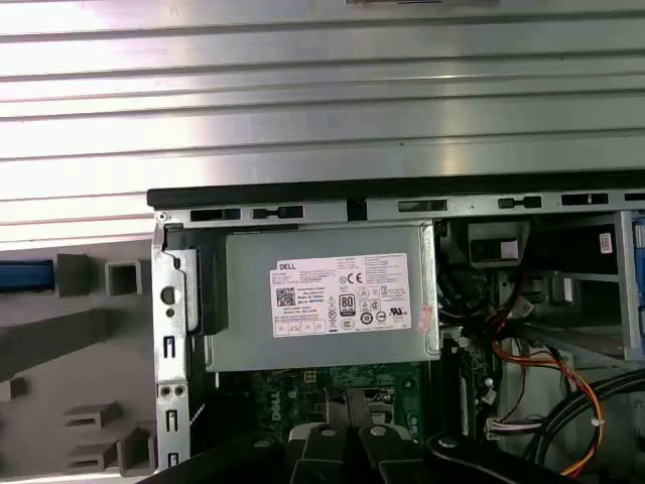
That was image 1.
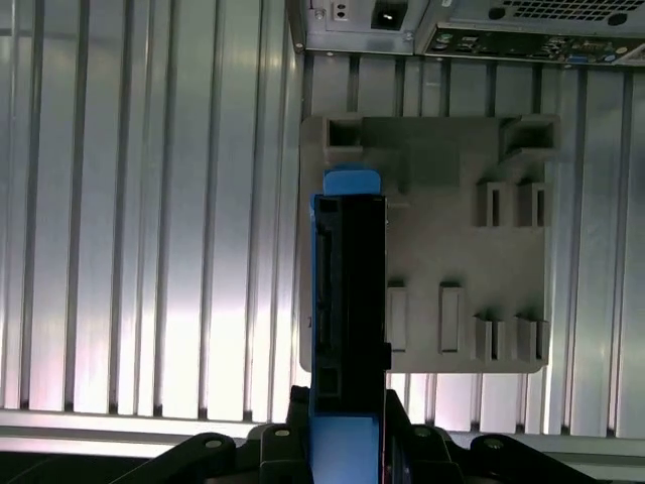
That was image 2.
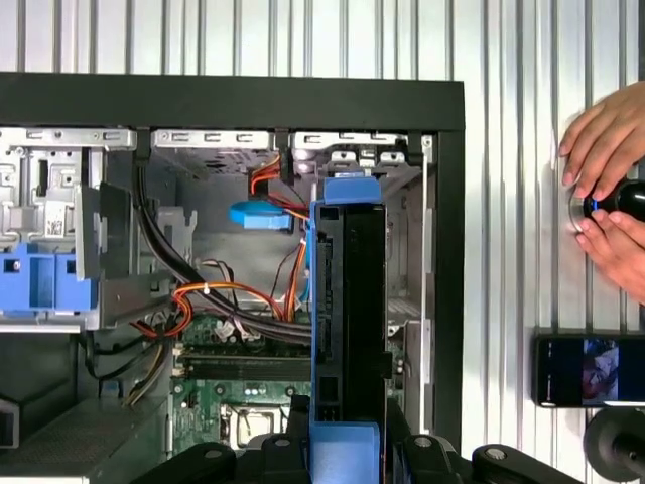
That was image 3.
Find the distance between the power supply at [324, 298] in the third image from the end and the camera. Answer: about 8.8 inches
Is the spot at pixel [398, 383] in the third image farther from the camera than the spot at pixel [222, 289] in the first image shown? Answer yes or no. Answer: yes
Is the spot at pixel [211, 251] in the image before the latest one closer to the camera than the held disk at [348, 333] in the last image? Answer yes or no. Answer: no
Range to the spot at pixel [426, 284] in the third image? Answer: about 10.8 inches
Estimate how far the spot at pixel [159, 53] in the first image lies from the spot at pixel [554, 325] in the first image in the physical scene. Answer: about 17.2 inches
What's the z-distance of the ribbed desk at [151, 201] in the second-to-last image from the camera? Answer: about 13.7 inches
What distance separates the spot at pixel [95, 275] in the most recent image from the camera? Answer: about 10.3 inches
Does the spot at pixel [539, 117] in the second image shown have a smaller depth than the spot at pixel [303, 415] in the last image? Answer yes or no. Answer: no
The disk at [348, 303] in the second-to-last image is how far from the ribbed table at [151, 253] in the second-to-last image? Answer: about 10.8 inches
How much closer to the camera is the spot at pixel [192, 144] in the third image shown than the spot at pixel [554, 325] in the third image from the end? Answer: 2.2 inches
